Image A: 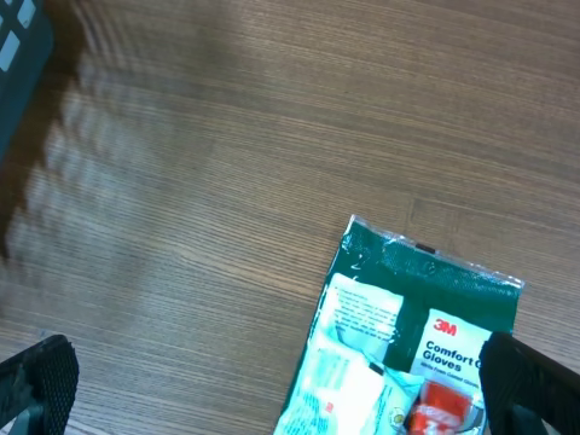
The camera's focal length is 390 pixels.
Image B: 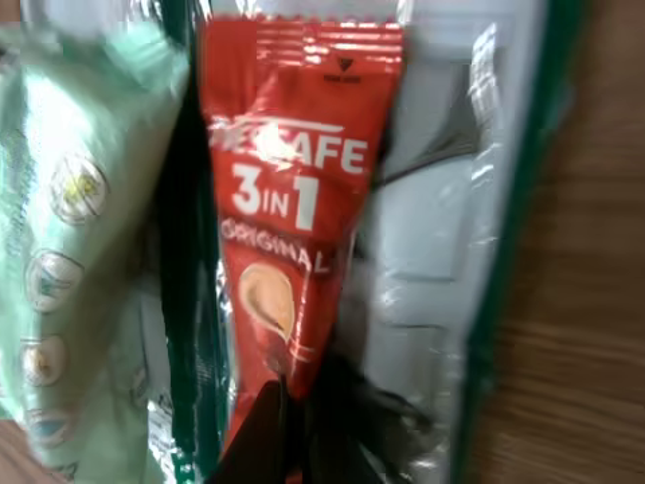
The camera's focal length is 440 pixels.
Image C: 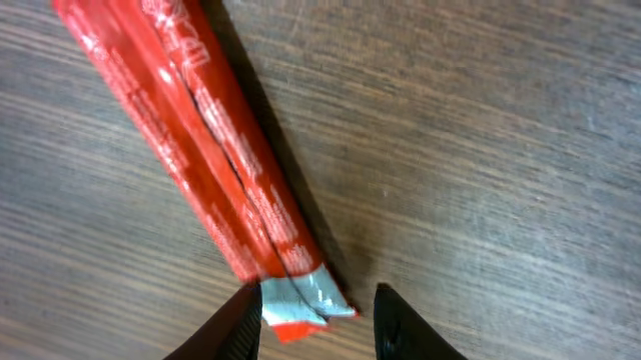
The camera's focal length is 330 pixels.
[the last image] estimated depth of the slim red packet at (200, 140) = 0.079 meters
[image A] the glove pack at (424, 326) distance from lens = 0.273 meters
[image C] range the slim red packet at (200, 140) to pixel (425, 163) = 0.055 meters
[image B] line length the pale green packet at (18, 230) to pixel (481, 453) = 0.108 meters
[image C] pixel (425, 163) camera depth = 0.079 meters
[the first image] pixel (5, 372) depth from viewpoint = 0.072 meters
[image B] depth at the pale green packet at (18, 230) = 0.085 meters
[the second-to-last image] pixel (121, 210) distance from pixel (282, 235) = 0.033 meters
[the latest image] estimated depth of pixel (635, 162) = 0.069 meters
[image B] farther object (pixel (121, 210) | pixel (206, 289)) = pixel (206, 289)
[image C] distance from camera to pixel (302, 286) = 0.096 meters
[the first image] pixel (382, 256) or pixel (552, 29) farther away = pixel (552, 29)
